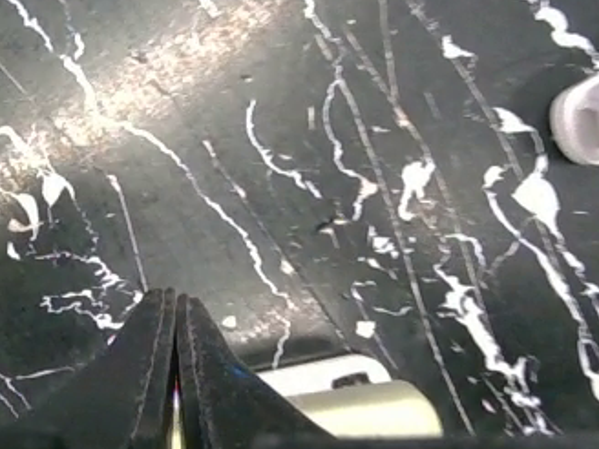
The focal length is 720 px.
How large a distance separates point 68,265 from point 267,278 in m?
0.067

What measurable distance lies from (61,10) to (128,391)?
0.550 ft

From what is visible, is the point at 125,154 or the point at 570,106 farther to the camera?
the point at 570,106

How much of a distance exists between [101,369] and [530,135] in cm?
21.6

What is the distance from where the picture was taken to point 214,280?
0.240 metres

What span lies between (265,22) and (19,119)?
3.46 inches

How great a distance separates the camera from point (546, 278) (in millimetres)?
280

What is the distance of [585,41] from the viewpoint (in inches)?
11.01

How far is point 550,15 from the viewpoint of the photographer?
275 millimetres

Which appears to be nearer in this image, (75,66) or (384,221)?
(75,66)

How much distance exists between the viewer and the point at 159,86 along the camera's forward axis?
231 millimetres

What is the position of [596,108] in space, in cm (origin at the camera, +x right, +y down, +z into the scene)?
(9.7, -3.8, 25.4)

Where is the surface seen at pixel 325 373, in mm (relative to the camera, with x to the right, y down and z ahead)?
(8, 51, 249)

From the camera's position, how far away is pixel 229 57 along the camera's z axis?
0.238m

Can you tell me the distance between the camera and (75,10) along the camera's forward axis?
22.2 cm

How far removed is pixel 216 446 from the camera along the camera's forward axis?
0.224 feet

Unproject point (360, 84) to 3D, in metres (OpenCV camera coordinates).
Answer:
(0.020, -0.048, 0.253)

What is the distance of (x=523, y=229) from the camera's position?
275 millimetres

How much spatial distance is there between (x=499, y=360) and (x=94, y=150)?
0.539 ft

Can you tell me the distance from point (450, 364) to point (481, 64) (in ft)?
0.353
